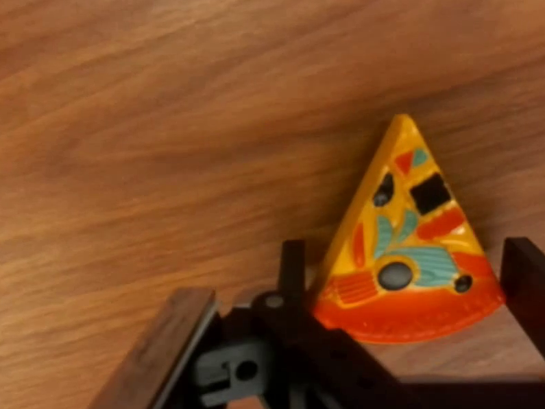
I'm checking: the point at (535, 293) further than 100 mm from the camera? Yes
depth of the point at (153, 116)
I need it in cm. About 16.0 cm
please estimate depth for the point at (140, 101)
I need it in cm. About 15.9 cm
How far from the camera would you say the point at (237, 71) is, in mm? About 153 mm
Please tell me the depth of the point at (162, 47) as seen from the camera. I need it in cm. About 15.3 cm
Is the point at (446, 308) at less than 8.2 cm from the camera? No
